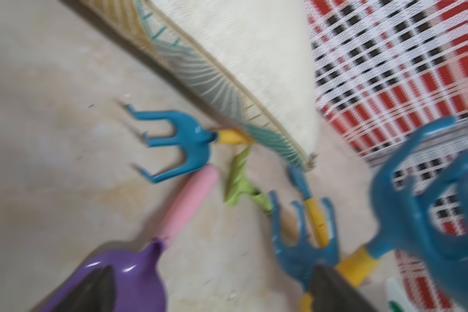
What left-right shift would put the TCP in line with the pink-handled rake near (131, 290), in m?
Left 0.059 m

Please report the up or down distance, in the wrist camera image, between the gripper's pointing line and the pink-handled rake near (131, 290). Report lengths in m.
Down 0.099 m

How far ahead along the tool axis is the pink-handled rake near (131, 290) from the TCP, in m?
0.063 m

